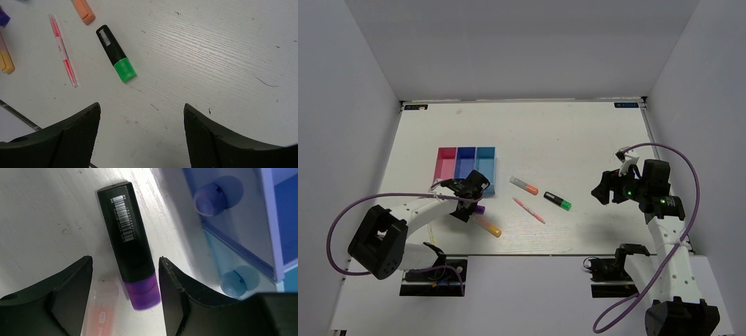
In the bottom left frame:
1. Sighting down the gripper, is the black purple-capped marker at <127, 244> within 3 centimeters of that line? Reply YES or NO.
YES.
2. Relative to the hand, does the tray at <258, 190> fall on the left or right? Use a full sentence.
From the hand's current position, the tray at <258, 190> is to the right.
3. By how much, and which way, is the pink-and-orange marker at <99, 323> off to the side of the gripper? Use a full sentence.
I need to move sideways to line up with the pink-and-orange marker at <99, 323>, and the move is 2.2 centimeters left.
